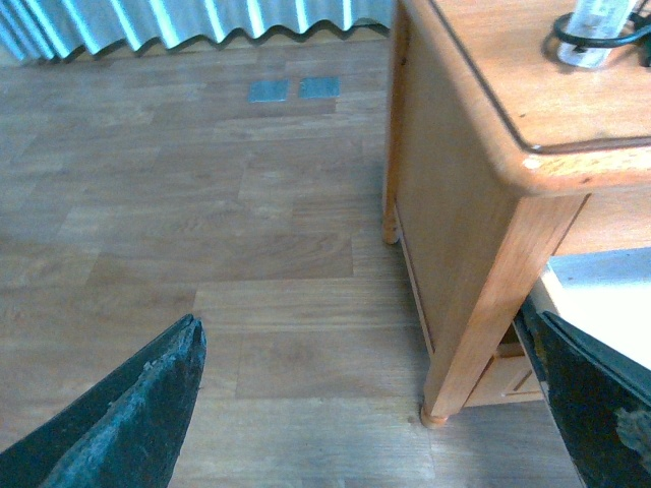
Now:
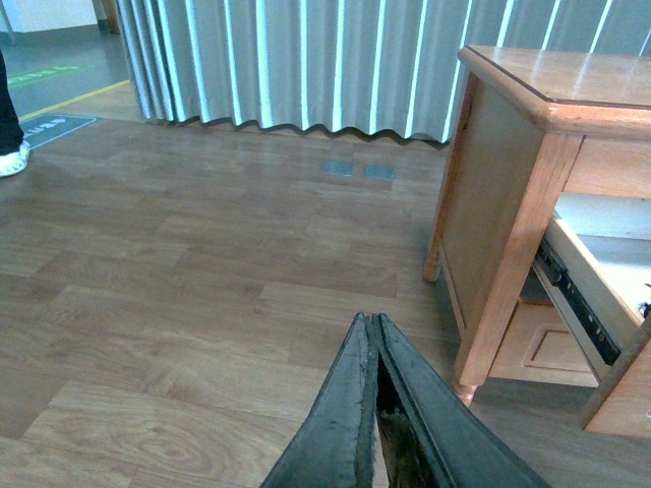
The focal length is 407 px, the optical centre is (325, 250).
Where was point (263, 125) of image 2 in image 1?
[168, 44]
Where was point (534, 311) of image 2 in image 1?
[514, 361]
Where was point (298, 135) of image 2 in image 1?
[215, 49]
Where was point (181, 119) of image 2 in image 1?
[63, 54]
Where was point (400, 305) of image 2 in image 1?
[358, 285]
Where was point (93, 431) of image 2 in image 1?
out of view
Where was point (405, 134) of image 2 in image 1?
[344, 24]
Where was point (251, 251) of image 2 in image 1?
[176, 242]
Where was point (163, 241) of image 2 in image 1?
[68, 249]
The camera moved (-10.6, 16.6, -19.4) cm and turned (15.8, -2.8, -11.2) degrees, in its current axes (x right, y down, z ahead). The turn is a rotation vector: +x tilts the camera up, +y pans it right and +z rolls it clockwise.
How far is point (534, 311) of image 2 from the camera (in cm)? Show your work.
Same point in image 1: (514, 361)
Lens distortion: small
Without the rotation = (514, 361) rotated by (-15.8, 2.8, 11.2) degrees = (526, 545)
Parallax in y = 545 - 311 = 234 px
Pixels from centre = 545 - 250 = 295 px
Depth = (focal length * move down - pixels from centre * move ahead) / parallax = (407 * 16.6 - 295 * (-19.4)) / 234 = (6756.2 - (-5723)) / 234 = 12479.2 / 234 = 53.3 cm
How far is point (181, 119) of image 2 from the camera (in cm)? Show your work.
Same point in image 1: (63, 54)
Lens distortion: small
Without the rotation = (63, 54) rotated by (-15.8, 2.8, 11.2) degrees = (141, 143)
Parallax in x = 141 - 181 = -40 px
Pixels from centre = 141 - 325 = -184 px
Depth = (focal length * move right - pixels from centre * move ahead) / parallax = (407 * (-10.6) - (-184) * (-19.4)) / (-40) = (-4314.2 - 3569.6) / (-40) = -7883.8 / (-40) = 197.1 cm
